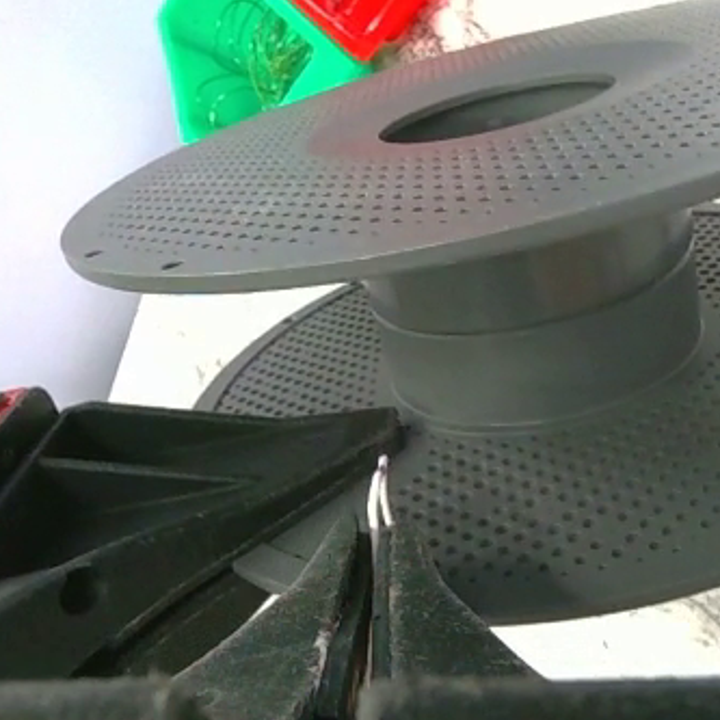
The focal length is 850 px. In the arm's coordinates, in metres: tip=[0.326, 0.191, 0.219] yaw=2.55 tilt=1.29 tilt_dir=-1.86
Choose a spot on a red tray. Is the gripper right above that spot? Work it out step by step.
Red tray: at (362, 16)
Going straight down, the gripper lands at: (465, 542)
Offset right in the image ~ -0.201 m
Offset up in the image ~ 0.343 m
Image right, in the arm's axes = (cos(yaw), sin(yaw)) = (cos(2.55), sin(2.55)) = (-0.830, 0.558)
Image up, in the arm's axes = (-sin(yaw), cos(yaw)) = (-0.558, -0.830)
Move = offset right * image right + offset up * image up = -0.201 * (-0.830, 0.558) + 0.343 * (-0.558, -0.830) = (-0.025, -0.397) m
Goal = tip + move = (0.326, 0.191) + (-0.025, -0.397) = (0.301, -0.206) m
Length of the move = sqrt((-0.025)**2 + (-0.397)**2) = 0.398 m
Lined up (within 0.02 m)? 0.398 >= 0.02, so no
